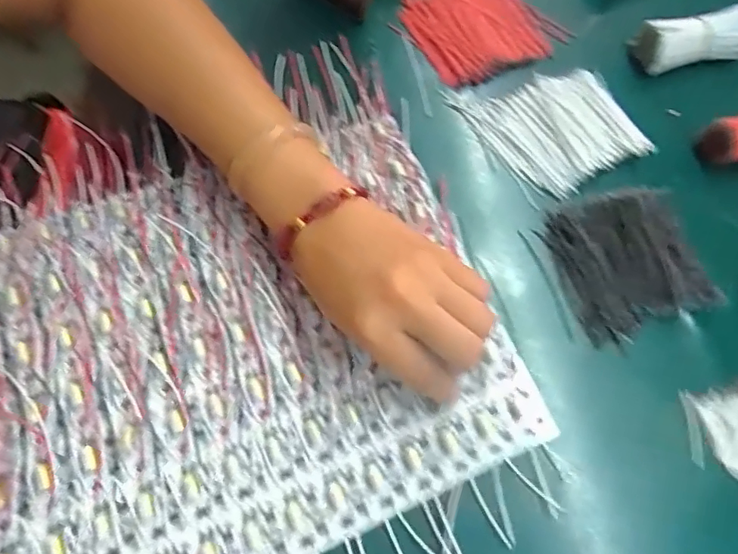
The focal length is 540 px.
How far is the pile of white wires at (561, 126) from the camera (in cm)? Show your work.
Edges: (447, 94), (654, 150)
Actual size: about 16.2 cm
Size in pixels = sqrt((654 - 447)^2 + (150 - 94)^2) = 214 px
Depth = focal length * actual size / size in pixels = 540 * 16.2 / 214 = 40.9 cm
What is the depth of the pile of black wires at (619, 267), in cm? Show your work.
Edges: (566, 203), (625, 342)
Actual size: about 10.1 cm
Size in pixels = sqrt((625 - 566)^2 + (342 - 203)^2) = 151 px
Depth = focal length * actual size / size in pixels = 540 * 10.1 / 151 = 36.1 cm
